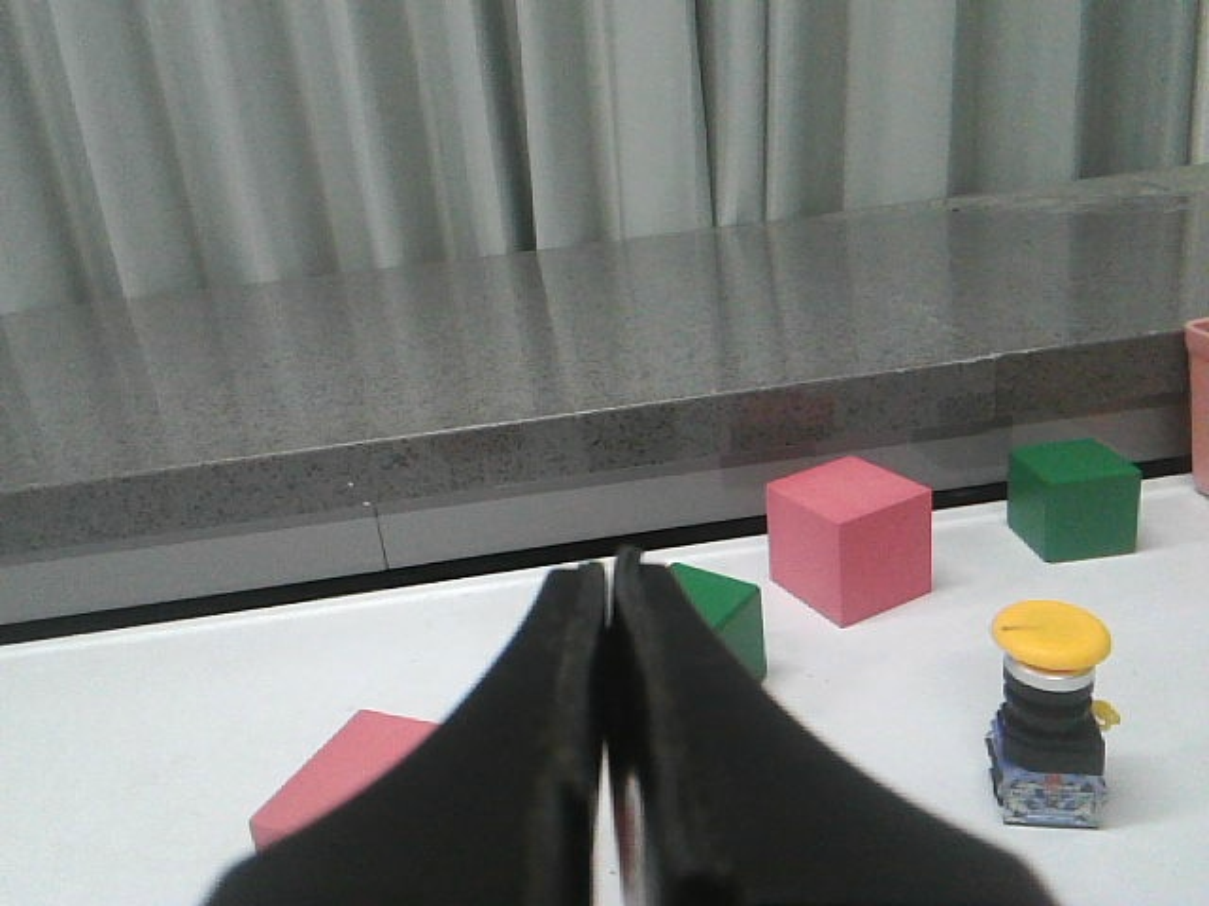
Width across the pink cube at <851, 523>, please. A rough figure will do. Reply in plain English.
=> About 82 mm.
What's the camera depth reading for the pink cube at <851, 523>? A rough figure will do. Reply in plain English.
=> 456 mm, roughly.
